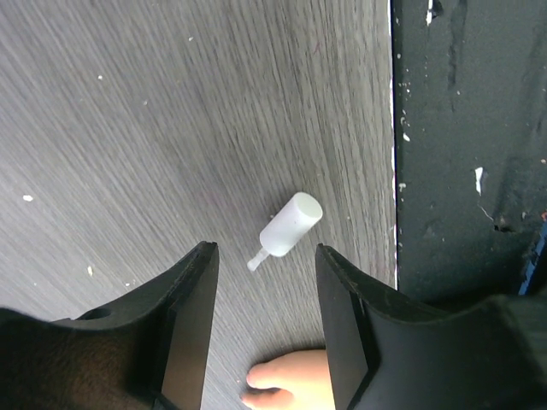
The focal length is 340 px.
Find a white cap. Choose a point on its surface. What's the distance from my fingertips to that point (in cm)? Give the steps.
Where the fingertips would meet: at (266, 248), depth ≈ 14.9 cm
White cap: at (301, 213), depth ≈ 14.1 cm
Ahead = object depth - fingertip depth = 14.1 - 14.9 = -0.8 cm
Right of the fingertips ≈ 1.5 cm
Down from the fingertips ≈ -1.5 cm
Total distance = √(ahead² + right² + down²) = √((-0.8)² + 1.5² + (-1.5)²) = 2.3 cm
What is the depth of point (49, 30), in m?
0.119
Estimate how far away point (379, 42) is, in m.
0.107
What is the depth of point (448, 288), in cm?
18.0
